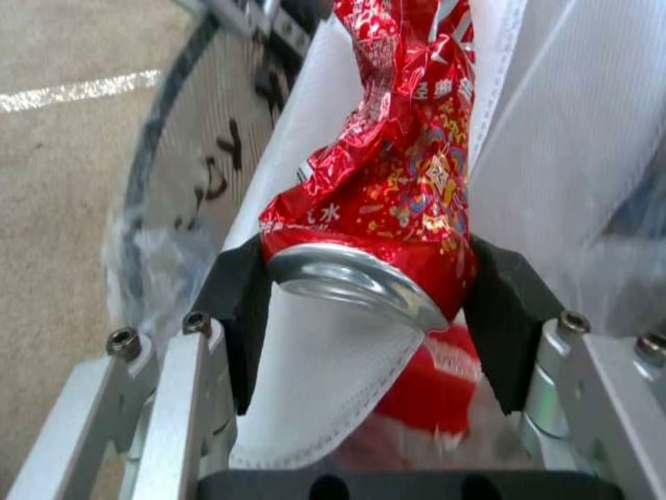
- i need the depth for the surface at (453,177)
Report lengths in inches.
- 4.0 inches
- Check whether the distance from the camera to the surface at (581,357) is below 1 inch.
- no
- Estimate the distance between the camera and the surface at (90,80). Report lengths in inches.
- 28.6 inches
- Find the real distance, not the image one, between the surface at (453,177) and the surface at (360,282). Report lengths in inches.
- 1.5 inches
